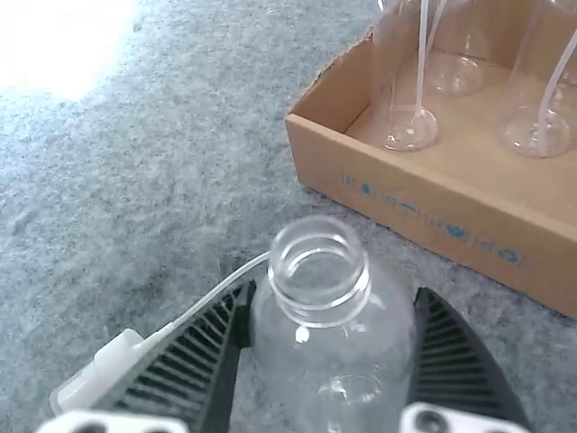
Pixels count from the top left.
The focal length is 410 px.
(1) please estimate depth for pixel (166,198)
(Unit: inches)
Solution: 10.1
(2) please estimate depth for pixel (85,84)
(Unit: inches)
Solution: 13.4
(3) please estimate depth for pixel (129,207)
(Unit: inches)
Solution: 10.1
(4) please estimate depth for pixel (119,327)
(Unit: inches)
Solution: 8.3
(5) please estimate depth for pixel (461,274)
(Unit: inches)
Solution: 8.0
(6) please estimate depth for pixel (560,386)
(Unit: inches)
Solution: 6.7
